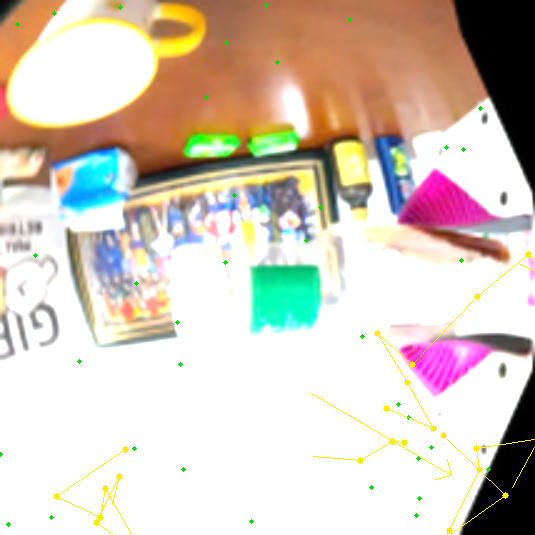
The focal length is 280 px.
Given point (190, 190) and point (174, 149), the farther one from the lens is point (190, 190).
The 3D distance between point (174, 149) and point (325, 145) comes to 29.8 cm.
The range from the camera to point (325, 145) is 53.0 cm.
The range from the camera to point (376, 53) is 22.1 cm.
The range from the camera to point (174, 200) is 52.9 cm.
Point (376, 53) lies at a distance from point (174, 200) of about 44.4 cm.
